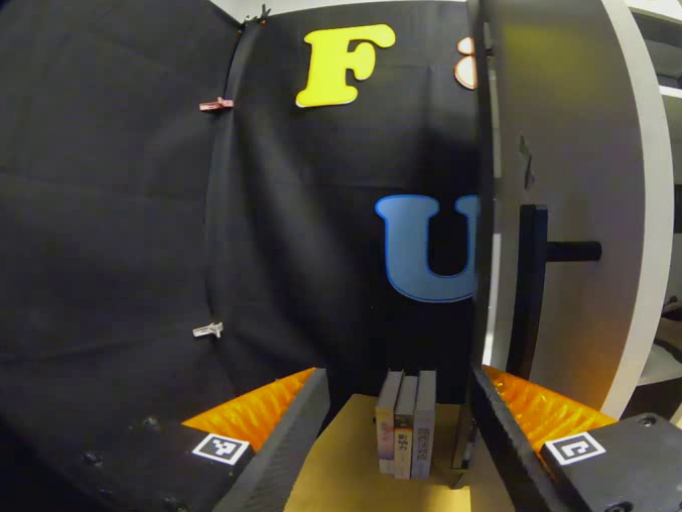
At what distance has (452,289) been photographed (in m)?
0.859

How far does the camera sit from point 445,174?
2.656 ft

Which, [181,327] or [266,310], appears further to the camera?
[266,310]

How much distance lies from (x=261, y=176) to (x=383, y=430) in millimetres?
785

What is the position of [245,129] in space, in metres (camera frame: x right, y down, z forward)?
(-0.302, -0.413, 0.868)

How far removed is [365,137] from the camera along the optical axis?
2.769 ft

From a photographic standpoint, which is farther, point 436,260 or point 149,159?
point 436,260

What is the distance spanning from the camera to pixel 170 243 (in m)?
0.733

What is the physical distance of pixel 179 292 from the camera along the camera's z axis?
2.493 feet

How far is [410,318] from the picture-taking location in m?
0.911

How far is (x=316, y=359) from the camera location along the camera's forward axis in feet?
3.240

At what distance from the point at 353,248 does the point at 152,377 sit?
0.680 meters

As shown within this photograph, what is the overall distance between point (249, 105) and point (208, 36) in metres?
0.304

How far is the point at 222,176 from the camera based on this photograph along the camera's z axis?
0.861 metres

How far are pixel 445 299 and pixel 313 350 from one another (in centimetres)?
44.5

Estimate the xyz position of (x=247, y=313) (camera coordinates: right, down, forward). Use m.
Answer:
(-0.290, 0.203, 0.948)

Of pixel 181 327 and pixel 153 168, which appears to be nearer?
pixel 153 168

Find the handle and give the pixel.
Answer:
(530,288)
